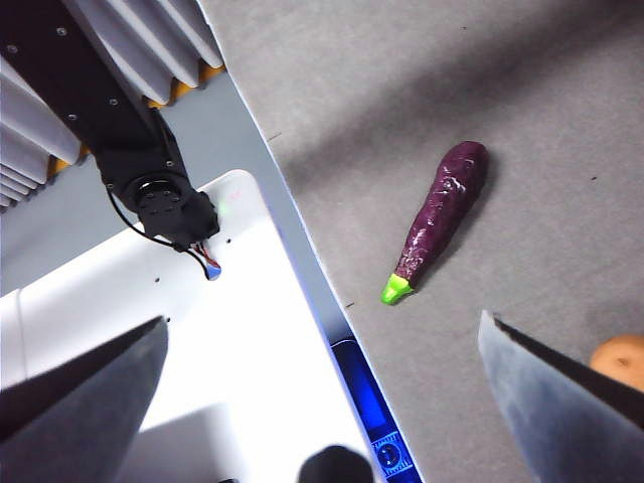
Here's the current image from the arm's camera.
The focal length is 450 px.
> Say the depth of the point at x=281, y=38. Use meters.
0.570
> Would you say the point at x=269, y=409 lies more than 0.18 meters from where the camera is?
Yep.
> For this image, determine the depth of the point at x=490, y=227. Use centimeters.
41.7
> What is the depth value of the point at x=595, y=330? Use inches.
14.3
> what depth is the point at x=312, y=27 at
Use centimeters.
56.1
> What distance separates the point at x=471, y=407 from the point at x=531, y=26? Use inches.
15.1
